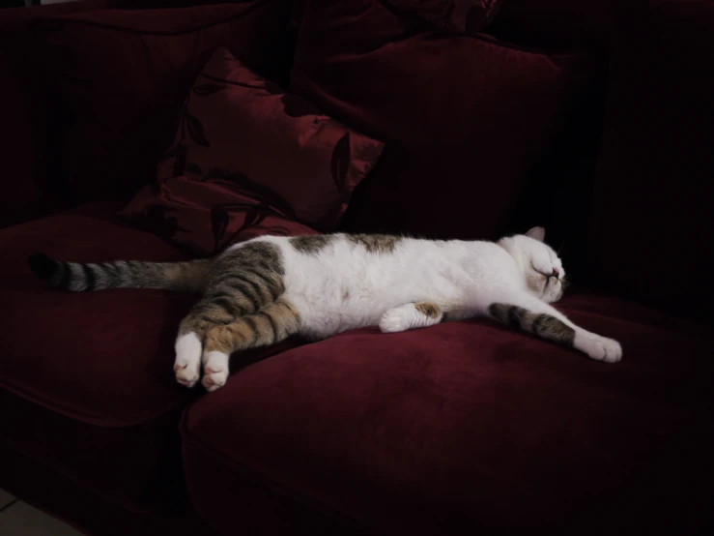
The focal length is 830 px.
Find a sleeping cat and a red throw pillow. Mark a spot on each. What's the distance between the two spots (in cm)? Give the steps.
Sleeping cat: pixel (343, 290), depth ≈ 117.6 cm
Red throw pillow: pixel (251, 164), depth ≈ 125.4 cm
Gap across the image ≈ 23.4 cm
Depth gap = 125.4 − 117.6 = 7.8 cm
Straight-line distance = √(gap across the image² + depth gap²) = √(23.4² + 7.8²) = 24.7 cm
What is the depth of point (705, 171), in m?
1.056
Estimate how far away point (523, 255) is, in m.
1.219
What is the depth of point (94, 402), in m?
0.962
